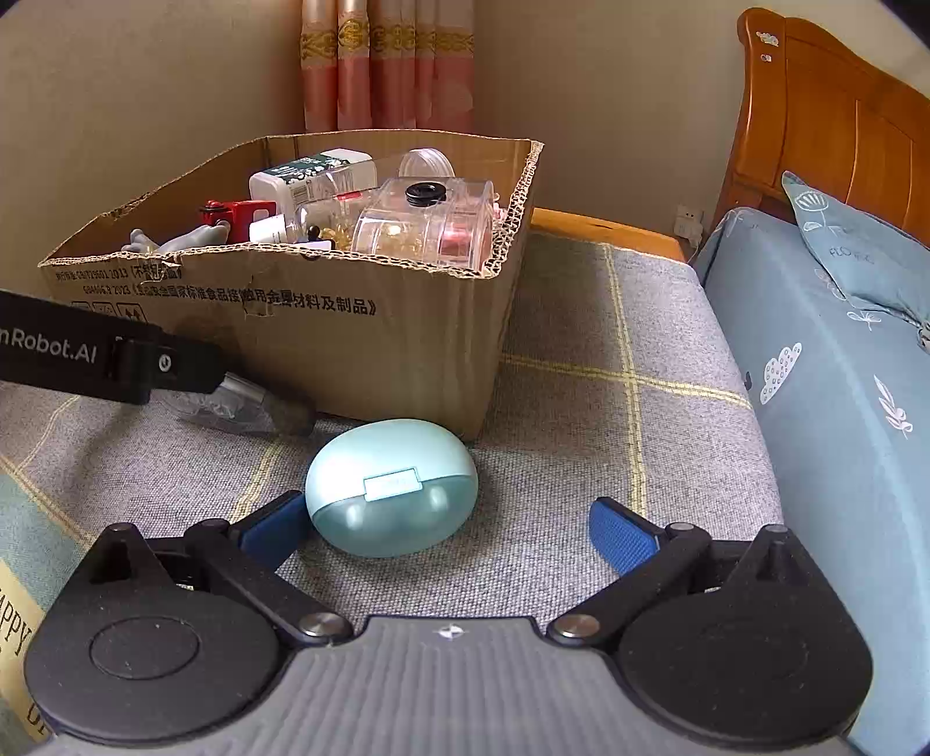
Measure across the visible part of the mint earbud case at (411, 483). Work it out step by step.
True size ≈ 5.2 cm
Edges: (307, 504), (476, 471)
Apparent size = √((476 - 307)² + (504 - 471)²) = 172 px
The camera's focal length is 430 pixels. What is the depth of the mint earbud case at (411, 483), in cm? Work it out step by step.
Distance = focal length × true size / apparent size = 430 × 5.2 / 172 = 13.0 cm
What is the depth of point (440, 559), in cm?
13.9
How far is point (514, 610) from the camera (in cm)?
12.7
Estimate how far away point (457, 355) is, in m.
0.138
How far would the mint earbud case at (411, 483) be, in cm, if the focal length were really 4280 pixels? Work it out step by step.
Distance = focal length × true size / apparent size = 4280 × 5.2 / 172 = 129.4 cm
